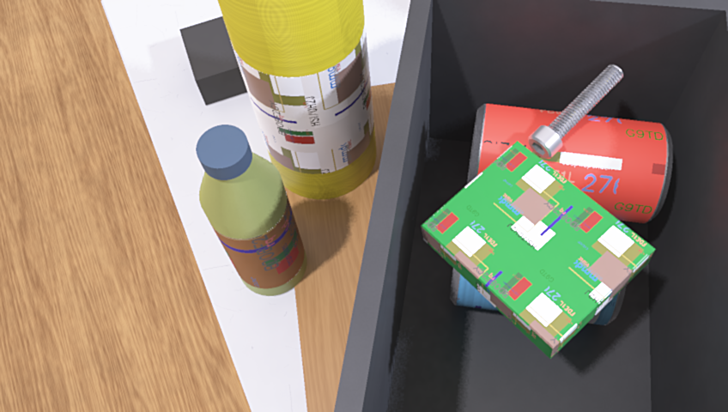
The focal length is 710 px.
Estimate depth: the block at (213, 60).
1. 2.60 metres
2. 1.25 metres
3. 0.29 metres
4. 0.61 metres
4
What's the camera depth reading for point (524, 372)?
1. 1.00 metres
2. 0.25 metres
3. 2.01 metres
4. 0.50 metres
4
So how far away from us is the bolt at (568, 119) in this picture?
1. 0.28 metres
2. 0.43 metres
2
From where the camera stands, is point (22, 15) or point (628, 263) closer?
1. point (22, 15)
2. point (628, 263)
2
